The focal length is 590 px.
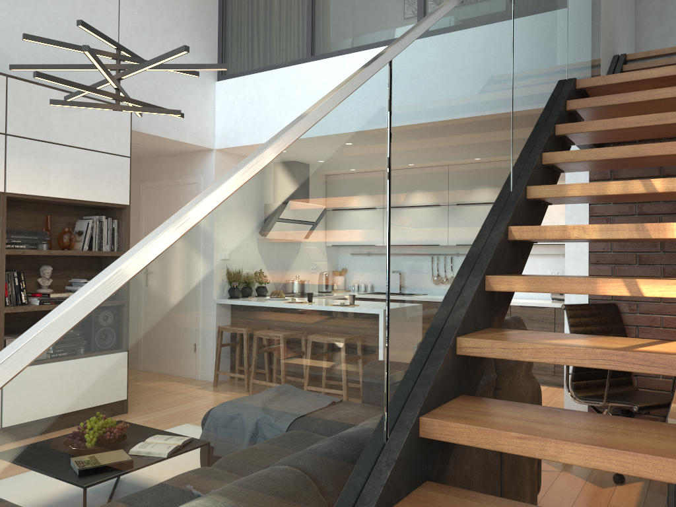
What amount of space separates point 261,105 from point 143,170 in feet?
5.87

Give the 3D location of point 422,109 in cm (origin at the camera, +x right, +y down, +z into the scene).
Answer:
(23, -39, 159)

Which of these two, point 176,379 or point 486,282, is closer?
point 176,379

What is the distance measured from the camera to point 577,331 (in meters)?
3.76

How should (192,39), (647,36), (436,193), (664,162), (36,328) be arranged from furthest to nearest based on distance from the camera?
(647,36) → (192,39) → (664,162) → (436,193) → (36,328)

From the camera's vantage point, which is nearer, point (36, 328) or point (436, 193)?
point (36, 328)

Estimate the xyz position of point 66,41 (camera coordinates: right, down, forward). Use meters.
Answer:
(-2.16, -1.69, 4.66)

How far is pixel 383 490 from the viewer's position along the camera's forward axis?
1.31 meters

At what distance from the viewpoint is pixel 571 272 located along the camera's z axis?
417cm

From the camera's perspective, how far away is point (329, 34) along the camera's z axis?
212 inches

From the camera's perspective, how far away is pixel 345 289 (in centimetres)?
126

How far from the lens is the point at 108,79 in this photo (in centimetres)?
271

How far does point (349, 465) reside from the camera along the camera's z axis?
1273mm

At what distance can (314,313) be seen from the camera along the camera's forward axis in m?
1.16

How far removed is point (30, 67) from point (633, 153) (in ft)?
9.20

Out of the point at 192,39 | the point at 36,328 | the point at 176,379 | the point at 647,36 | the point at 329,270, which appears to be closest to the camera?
the point at 36,328

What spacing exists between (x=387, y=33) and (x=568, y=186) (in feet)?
10.8

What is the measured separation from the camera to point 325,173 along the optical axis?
1.19 meters

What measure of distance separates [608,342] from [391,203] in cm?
74

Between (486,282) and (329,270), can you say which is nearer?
(329,270)

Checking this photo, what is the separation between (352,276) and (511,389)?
5.49 ft

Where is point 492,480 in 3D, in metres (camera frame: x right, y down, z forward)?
(0.62, 0.91, 2.35)

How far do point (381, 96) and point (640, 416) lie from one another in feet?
11.5
